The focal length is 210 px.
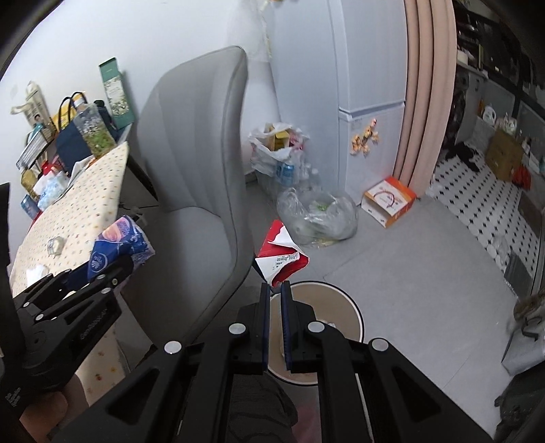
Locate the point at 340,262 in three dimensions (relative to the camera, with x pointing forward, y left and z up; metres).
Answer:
(0.945, -0.320, -0.135)

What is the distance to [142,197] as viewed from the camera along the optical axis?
1028 mm

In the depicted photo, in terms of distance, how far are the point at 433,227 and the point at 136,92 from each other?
1712 mm

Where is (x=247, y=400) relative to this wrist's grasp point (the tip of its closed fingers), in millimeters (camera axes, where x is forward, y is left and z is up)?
(127, 41, -230)

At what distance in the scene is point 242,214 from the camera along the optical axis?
0.417 metres

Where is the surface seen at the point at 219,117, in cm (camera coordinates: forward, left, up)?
(29.5, 8.5, 18.9)

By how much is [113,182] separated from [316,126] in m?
0.846

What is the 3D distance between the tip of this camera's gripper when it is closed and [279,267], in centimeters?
2.7

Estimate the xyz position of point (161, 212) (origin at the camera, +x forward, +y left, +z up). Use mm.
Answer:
(701, 411, 81)

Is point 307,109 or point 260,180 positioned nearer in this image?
point 307,109

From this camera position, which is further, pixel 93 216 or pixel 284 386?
pixel 284 386

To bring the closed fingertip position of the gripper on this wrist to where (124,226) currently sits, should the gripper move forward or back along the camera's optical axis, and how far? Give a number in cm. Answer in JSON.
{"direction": "forward", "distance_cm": 3.9}

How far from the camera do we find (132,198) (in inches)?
40.29

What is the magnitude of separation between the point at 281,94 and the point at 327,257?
874 mm

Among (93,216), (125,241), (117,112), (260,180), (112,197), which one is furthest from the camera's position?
(260,180)

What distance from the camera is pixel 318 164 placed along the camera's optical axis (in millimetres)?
1029

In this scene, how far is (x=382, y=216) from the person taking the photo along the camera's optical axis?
100.3cm

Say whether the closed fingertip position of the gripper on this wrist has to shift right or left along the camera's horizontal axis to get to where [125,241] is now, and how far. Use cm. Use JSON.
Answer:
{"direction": "left", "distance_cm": 13.2}

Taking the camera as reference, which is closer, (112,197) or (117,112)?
(112,197)

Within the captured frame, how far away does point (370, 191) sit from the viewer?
3.405 ft

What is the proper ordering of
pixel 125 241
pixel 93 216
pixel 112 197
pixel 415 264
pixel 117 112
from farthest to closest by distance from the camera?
1. pixel 415 264
2. pixel 117 112
3. pixel 112 197
4. pixel 93 216
5. pixel 125 241

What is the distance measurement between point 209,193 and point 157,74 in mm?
720

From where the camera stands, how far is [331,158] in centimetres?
90.5

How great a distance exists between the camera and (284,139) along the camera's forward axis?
1.038m

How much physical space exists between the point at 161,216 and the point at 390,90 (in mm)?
1080

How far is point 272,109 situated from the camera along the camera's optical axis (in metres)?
1.061

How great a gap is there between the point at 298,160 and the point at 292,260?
0.916 meters
